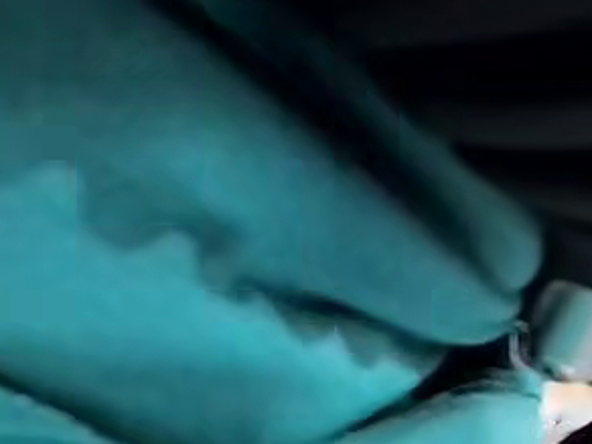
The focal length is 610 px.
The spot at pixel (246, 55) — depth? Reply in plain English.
Approximately 7.7 cm.
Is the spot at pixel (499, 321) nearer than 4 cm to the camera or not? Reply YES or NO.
NO.
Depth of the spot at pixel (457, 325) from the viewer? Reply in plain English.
Its depth is about 8.8 cm.
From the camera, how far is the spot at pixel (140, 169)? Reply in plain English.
About 6.9 cm.
